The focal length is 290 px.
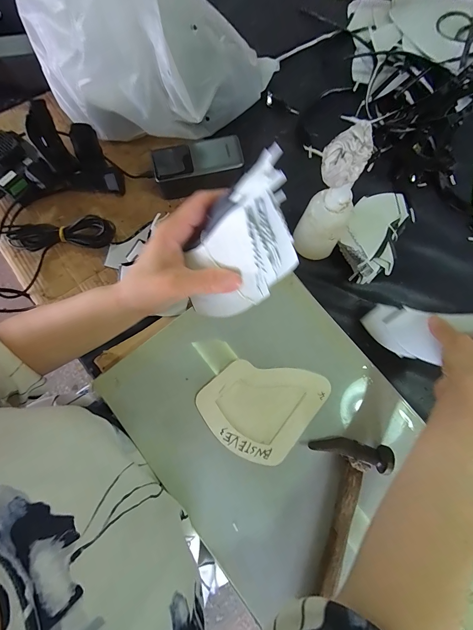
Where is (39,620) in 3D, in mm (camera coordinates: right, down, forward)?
(-105, 162, 153)

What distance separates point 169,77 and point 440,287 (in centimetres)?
47.8

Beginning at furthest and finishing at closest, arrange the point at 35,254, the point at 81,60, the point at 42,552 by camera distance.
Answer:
the point at 35,254, the point at 81,60, the point at 42,552

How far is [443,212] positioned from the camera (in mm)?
461

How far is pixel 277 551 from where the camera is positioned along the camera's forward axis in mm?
310

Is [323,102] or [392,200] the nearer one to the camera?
[392,200]

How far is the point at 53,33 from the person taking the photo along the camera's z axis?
0.381 m

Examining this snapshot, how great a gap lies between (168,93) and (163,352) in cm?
34.9

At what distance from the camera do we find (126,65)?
0.361m

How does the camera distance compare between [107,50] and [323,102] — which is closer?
[107,50]

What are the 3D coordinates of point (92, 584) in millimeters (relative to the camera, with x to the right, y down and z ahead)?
(-91, 170, 181)

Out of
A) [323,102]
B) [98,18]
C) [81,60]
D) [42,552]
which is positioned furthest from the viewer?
[323,102]

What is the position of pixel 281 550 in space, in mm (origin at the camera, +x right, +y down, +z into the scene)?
(48, 254, 310)

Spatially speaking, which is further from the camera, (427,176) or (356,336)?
(427,176)

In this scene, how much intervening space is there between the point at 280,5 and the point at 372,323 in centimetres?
65.5

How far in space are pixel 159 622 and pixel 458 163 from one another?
0.675m

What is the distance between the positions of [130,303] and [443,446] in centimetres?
30.8

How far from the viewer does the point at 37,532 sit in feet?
0.596

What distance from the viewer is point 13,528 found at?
175mm

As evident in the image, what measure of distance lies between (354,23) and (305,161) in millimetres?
321

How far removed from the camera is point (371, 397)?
35.2 centimetres

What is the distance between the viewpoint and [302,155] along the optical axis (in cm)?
47.1

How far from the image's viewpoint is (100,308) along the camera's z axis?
270mm
